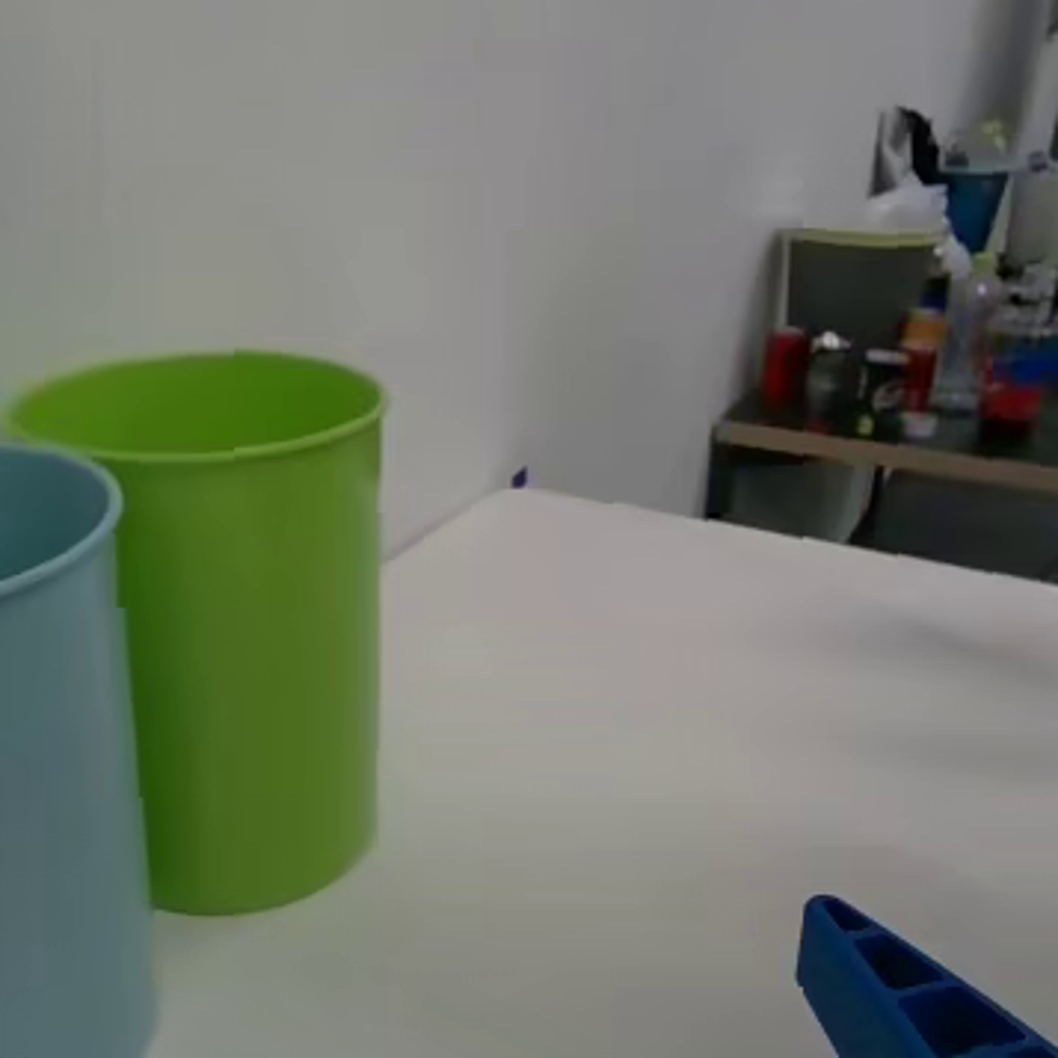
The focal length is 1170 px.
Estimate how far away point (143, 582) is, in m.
0.46
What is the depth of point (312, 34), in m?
0.67
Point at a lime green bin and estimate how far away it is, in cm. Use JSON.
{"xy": [250, 531], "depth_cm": 45.3}
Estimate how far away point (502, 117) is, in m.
0.89
